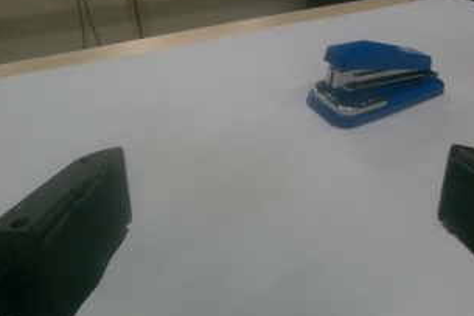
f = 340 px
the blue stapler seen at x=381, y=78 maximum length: 4.6 inches.
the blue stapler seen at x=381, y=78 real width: 2.6 inches.
